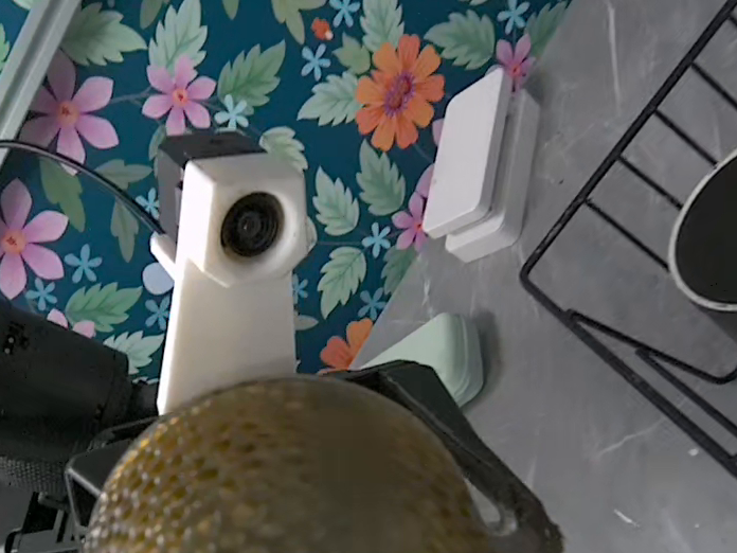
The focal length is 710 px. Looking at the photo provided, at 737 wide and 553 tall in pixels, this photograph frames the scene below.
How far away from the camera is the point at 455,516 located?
0.095 metres

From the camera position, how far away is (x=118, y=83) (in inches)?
25.98

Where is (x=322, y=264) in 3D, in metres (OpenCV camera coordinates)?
(-0.052, -0.008, 0.784)

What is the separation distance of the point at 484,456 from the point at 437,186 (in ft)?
1.512

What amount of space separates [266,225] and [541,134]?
1.599 feet

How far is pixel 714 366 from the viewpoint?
430mm

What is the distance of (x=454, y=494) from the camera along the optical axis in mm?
99

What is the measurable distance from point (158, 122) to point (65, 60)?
94mm

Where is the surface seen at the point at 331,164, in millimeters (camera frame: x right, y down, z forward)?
(-41, -103, 760)

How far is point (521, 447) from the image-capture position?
50.9 cm

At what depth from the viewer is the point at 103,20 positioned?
642 mm

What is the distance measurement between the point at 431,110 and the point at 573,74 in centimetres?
16.2

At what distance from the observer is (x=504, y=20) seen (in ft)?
2.599

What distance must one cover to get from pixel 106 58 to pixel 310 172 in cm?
22.0

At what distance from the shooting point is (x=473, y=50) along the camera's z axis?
78.7 cm

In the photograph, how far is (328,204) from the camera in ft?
2.528

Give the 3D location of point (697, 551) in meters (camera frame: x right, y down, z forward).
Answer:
(0.172, 0.139, 0.382)

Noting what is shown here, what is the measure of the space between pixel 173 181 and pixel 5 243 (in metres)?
0.519
